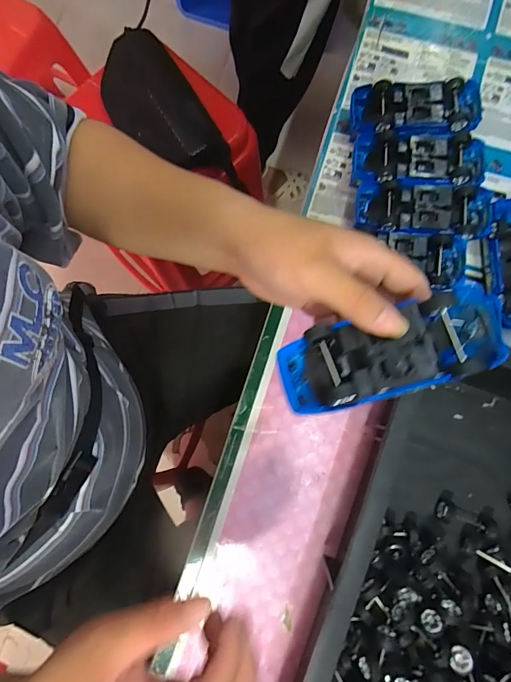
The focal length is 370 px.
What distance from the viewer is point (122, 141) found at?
0.32 metres

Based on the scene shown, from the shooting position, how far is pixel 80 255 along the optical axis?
3.186 ft

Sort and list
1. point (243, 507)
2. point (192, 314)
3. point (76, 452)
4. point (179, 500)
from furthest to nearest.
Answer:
1. point (179, 500)
2. point (192, 314)
3. point (243, 507)
4. point (76, 452)

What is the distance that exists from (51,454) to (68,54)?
3.389 ft

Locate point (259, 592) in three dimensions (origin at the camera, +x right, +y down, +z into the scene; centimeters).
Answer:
(0.4, 24.4, 35.7)

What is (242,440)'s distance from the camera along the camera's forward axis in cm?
37.9

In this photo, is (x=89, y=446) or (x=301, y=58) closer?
(x=89, y=446)

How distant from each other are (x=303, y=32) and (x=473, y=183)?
0.55 m

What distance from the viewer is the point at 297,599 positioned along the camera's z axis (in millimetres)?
357

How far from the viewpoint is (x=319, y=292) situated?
0.22m

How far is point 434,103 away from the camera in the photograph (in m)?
0.40

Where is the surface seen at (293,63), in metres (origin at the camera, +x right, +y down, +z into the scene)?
(0.080, -0.581, 0.771)

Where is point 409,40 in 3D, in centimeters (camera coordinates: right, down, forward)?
(19.4, -37.7, 46.3)

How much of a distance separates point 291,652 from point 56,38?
4.070 feet

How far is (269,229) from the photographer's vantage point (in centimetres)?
23.7

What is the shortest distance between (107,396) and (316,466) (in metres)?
0.23

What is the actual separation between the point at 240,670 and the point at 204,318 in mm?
390

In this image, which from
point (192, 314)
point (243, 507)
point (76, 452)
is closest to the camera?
point (76, 452)

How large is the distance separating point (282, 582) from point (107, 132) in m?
0.45

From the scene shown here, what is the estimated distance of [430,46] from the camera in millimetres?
463

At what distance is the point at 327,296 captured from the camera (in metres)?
0.22

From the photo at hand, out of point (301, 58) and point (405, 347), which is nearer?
point (405, 347)

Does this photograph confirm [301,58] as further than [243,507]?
Yes
